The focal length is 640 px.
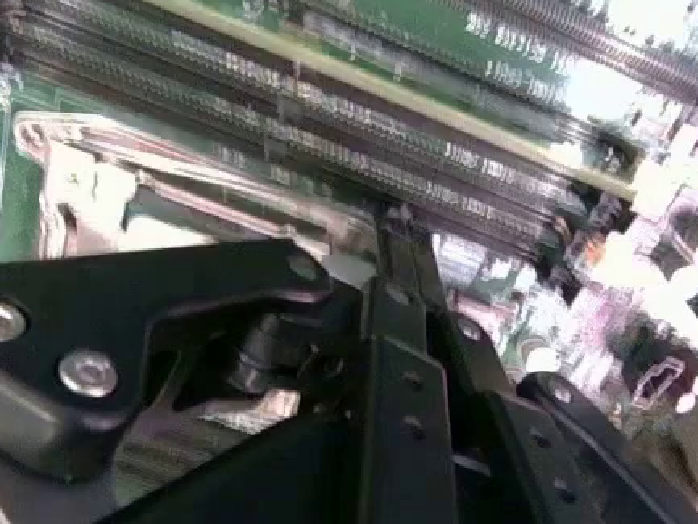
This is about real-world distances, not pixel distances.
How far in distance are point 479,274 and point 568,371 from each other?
0.138 feet

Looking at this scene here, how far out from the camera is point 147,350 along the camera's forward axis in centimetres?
8.1

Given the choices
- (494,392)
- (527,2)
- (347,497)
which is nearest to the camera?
(347,497)

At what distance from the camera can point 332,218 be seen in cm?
15.7

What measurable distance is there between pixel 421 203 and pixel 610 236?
43 mm

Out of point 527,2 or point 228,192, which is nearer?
point 527,2

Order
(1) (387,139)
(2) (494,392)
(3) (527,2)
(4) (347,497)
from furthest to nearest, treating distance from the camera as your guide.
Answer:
(1) (387,139) > (3) (527,2) > (2) (494,392) > (4) (347,497)

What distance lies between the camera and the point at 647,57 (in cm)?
12.8

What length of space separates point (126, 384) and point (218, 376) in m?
0.035

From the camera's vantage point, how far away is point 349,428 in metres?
0.087

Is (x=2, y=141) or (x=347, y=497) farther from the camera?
(x=2, y=141)

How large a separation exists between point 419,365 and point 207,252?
40 mm

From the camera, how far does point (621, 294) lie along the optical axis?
0.545 ft

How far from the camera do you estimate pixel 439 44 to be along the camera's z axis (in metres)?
0.137

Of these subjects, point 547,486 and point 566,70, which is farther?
point 566,70

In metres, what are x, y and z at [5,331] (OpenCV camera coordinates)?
(-0.040, 0.008, 0.073)

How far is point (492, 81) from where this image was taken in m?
0.137

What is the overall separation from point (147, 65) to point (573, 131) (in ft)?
0.308

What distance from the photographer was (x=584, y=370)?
179 mm

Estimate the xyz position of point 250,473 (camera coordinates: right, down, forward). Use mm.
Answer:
(-12, 25, 75)

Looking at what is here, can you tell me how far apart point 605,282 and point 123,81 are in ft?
0.382

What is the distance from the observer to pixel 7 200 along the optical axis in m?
0.161

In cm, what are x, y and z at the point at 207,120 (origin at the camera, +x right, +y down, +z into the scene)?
(-3.2, -3.2, 14.5)
